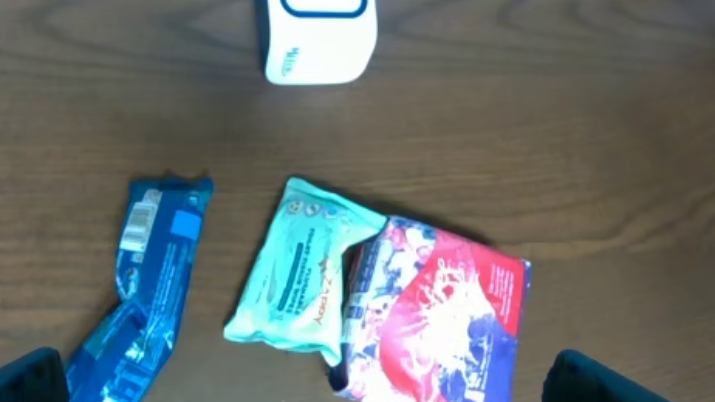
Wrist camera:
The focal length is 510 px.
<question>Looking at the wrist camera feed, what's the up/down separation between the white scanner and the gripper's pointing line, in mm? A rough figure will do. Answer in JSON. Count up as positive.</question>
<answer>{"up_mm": 30}</answer>
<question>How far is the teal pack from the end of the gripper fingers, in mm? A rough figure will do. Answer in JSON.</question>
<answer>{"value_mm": 244}</answer>
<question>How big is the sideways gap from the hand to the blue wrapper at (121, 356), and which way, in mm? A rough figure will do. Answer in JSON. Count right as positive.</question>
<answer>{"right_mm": -109}</answer>
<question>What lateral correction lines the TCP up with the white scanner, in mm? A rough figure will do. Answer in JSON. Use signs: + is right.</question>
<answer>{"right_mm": 12}</answer>
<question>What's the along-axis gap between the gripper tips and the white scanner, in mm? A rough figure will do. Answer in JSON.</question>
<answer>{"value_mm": 333}</answer>
